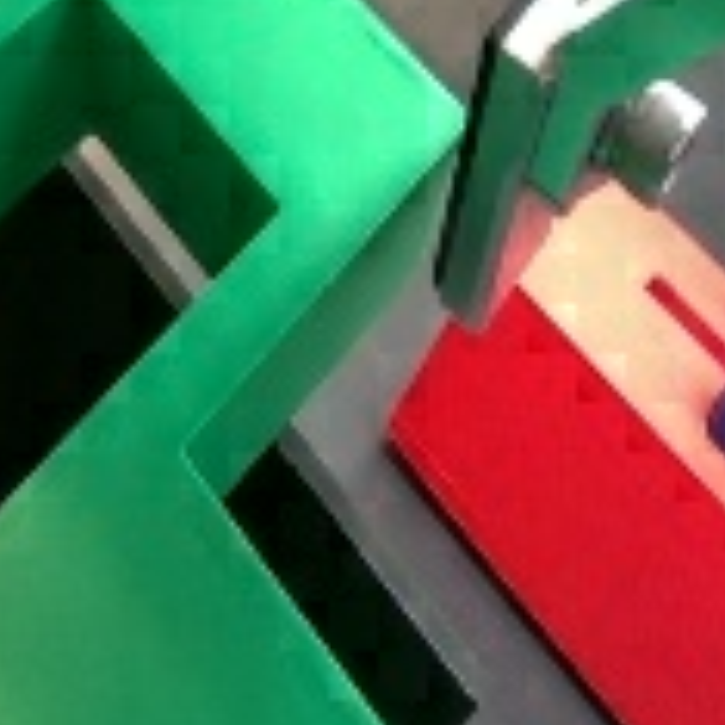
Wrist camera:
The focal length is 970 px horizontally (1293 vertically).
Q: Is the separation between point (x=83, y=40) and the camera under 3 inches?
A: No.
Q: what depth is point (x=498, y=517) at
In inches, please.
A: Approximately 11 inches.
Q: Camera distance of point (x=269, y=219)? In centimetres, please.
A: I'd say 13 centimetres.
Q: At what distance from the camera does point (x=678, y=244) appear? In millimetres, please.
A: 433 millimetres from the camera.
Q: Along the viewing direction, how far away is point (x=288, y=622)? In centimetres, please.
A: Maybe 11 centimetres.
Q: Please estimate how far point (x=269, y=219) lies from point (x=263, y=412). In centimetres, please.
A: Just about 2 centimetres.
